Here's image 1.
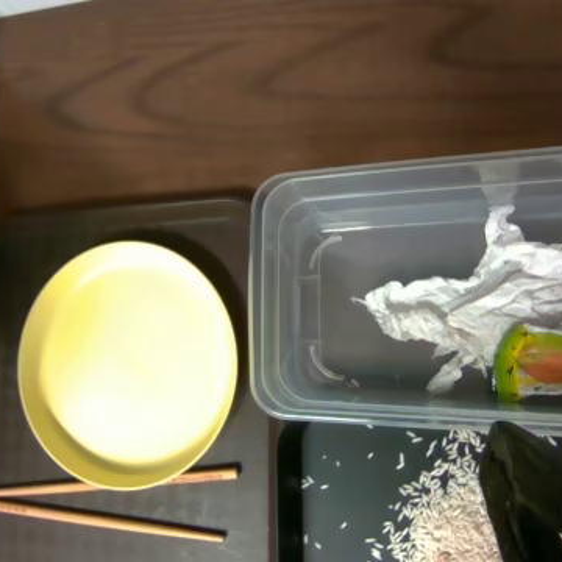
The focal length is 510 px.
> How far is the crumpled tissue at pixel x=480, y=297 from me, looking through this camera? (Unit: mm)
306
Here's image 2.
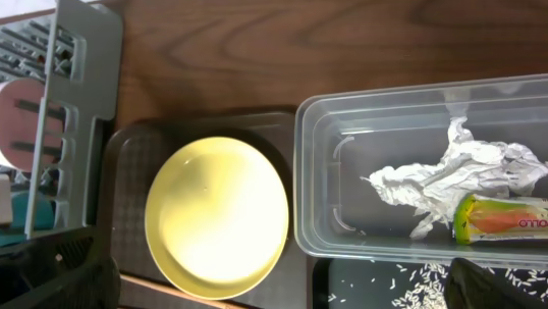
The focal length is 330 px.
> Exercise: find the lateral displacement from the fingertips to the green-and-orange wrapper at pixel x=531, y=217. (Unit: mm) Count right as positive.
214
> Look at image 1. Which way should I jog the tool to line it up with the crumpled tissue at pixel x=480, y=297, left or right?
right
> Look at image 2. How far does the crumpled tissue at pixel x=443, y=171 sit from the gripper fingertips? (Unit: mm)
268
